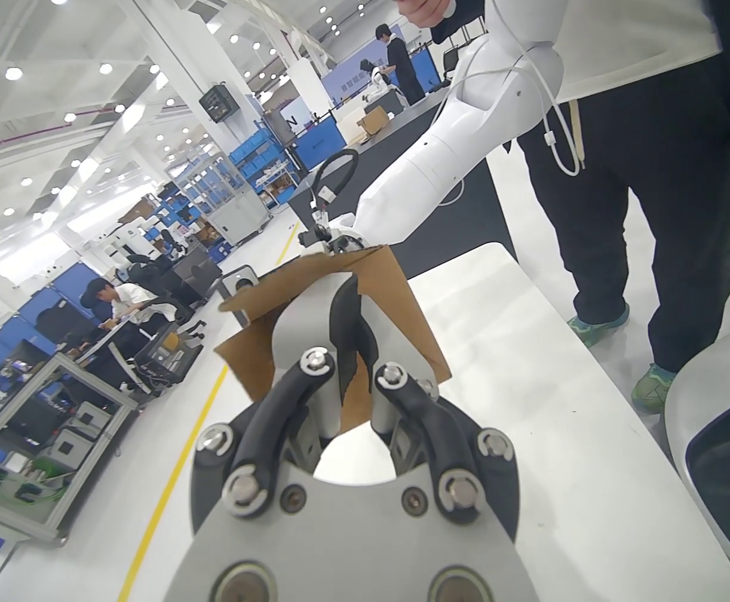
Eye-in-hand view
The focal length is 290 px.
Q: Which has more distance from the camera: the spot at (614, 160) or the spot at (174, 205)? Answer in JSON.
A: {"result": "spot at (174, 205)"}
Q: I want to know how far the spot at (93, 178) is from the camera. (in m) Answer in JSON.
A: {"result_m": 5.43}
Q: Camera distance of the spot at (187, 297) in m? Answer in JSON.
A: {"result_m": 4.01}
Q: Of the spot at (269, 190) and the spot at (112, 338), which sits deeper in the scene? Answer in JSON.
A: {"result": "spot at (269, 190)"}
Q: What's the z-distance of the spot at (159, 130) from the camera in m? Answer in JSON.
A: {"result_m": 5.81}
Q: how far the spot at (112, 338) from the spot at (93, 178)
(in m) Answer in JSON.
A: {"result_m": 5.32}
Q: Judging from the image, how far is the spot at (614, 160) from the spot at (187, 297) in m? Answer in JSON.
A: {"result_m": 4.66}
